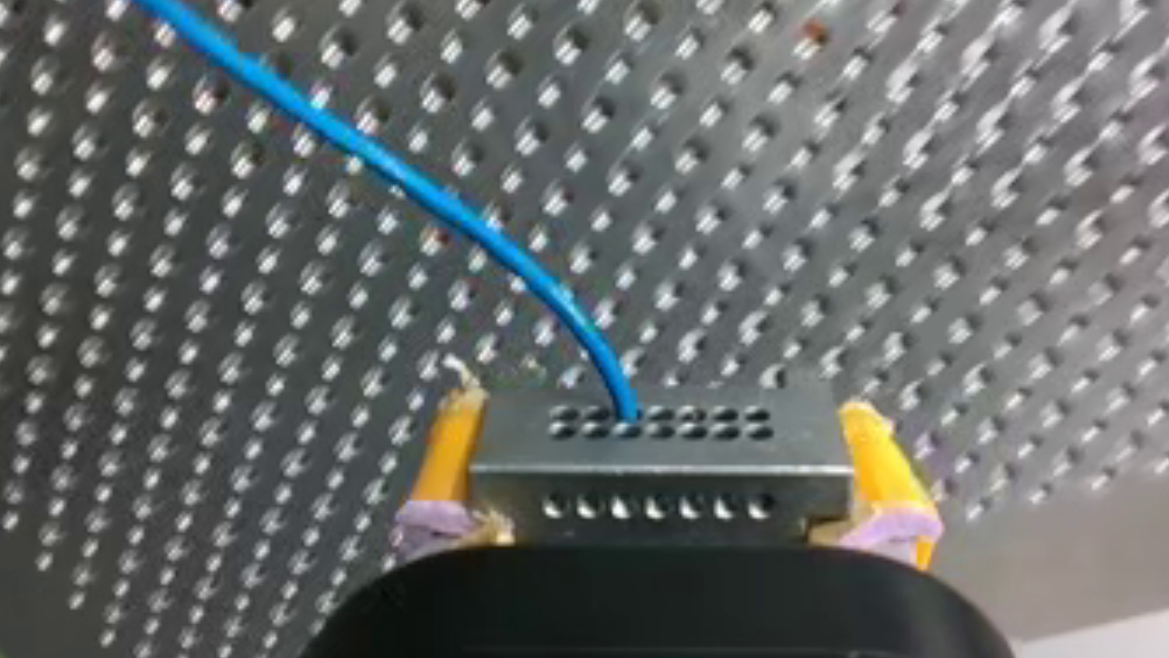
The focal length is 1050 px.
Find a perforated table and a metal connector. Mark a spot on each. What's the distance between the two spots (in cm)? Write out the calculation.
Perforated table: at (1037, 92), depth ≈ 28.3 cm
Metal connector: at (663, 491), depth ≈ 11.4 cm
Offset across the image ≈ 12.6 cm
Depth offset = 28.3 − 11.4 = 16.9 cm
Straight-line distance = √(offset across the image² + depth offset²) = √(12.6² + 16.9²) = 21.1 cm
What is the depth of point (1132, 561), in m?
0.361
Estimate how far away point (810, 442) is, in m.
0.116
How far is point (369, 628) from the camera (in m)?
0.079
